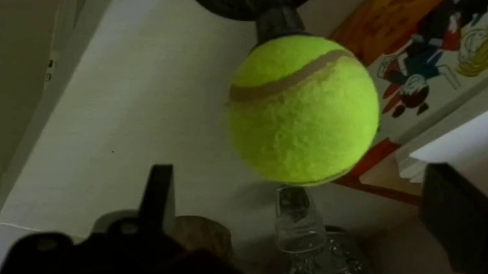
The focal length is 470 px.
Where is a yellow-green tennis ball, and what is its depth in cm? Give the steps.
Pixel: (304, 101)
Opposite edges: (228, 110), (378, 110)
Span in the image = 378 − 228 = 150 px
True span ≈ 5.9 cm
Distance from the camera = focal length × true span ÷ span in the image = 470 × 5.9 ÷ 150 = 18.5 cm
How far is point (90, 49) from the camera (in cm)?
31.7
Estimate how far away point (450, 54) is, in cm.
22.8
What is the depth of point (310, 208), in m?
0.475
